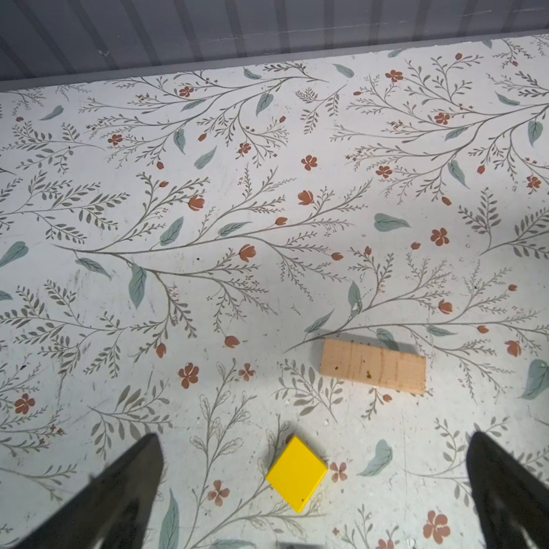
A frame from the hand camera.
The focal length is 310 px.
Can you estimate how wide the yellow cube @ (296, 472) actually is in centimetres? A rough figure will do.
3 centimetres
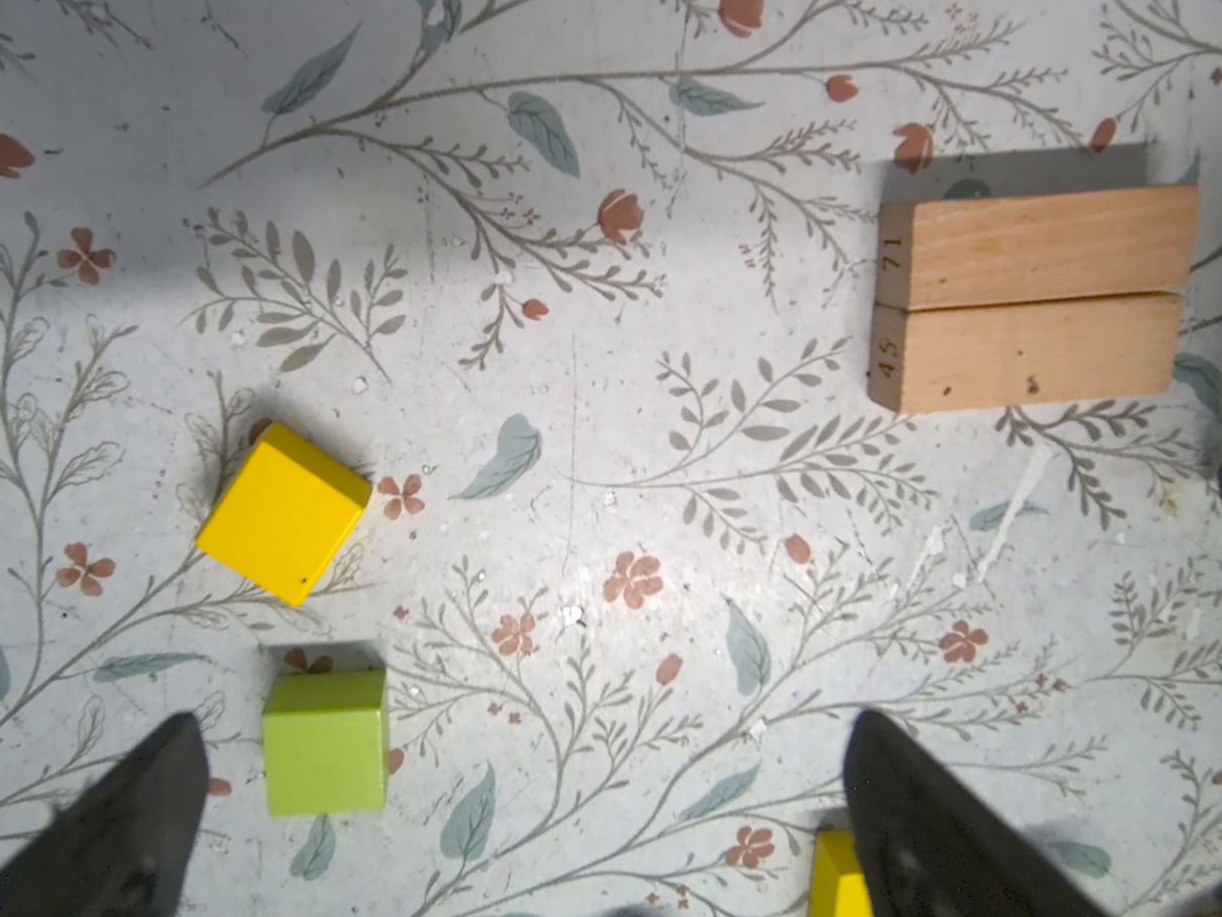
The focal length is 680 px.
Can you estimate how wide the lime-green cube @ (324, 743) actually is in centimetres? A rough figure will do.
3 centimetres
